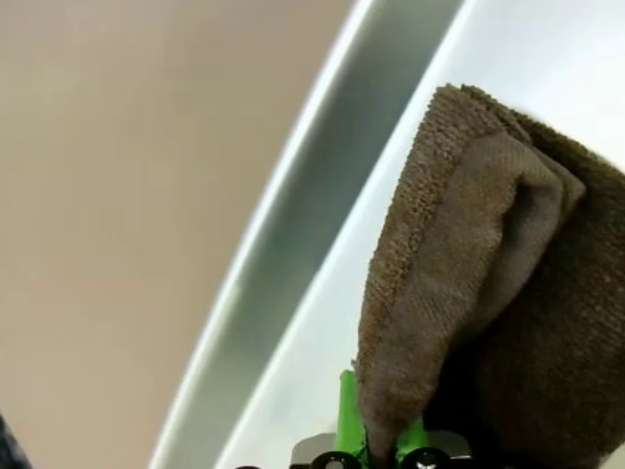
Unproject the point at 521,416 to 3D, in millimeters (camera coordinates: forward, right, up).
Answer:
(111, 47, -41)

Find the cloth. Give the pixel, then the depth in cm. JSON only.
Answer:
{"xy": [566, 307], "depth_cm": 10.4}

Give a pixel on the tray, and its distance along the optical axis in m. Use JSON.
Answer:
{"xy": [316, 217], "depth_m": 0.165}

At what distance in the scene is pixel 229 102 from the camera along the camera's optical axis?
0.20 metres

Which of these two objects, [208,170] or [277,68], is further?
[208,170]

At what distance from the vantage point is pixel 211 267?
0.698 ft

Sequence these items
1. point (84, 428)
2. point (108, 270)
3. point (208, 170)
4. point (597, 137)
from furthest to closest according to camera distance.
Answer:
point (84, 428) > point (108, 270) > point (208, 170) > point (597, 137)

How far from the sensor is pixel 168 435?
0.636 feet

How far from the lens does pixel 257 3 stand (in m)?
0.19

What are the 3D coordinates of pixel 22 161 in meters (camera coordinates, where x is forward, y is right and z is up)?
(0.316, -0.190, 0.048)

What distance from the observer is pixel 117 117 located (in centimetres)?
24.9

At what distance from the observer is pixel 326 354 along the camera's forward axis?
17.9 centimetres

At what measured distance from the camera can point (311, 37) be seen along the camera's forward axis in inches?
7.08

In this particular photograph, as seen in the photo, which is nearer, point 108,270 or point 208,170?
point 208,170

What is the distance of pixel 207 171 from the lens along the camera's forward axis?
21.2cm

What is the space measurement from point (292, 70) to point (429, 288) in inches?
4.33

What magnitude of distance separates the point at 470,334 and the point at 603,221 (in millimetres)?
38

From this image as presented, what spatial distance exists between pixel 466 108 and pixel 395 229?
0.095 ft

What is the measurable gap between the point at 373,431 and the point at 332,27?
0.427 ft
